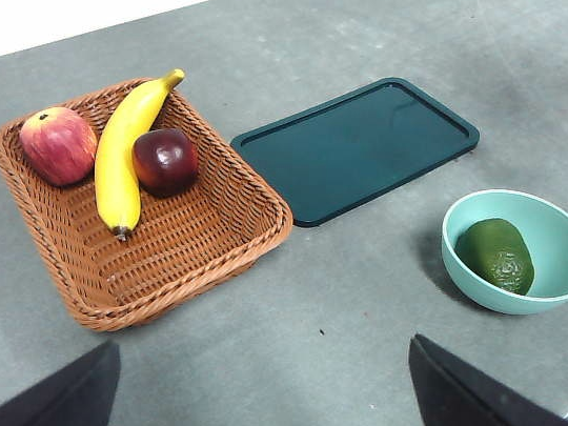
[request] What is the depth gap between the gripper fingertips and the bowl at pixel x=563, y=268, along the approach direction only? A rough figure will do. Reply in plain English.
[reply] Only counting the approach direction, the bowl at pixel x=563, y=268 is forward of the fingertip plane by 27 cm.
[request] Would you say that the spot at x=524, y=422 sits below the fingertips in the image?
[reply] Yes.
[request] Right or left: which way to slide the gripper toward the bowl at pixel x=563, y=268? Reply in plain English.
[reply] The bowl at pixel x=563, y=268 lies to the gripper's right.
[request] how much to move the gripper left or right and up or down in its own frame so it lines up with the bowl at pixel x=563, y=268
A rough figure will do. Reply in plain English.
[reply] In the gripper frame, pointing the fingers straight at the bowl at pixel x=563, y=268 calls for a shift of 26 cm to the right and 10 cm down.
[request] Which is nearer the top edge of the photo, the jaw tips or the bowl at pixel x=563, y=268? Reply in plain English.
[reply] The bowl at pixel x=563, y=268 is nearer the top of the photo than the jaw tips.
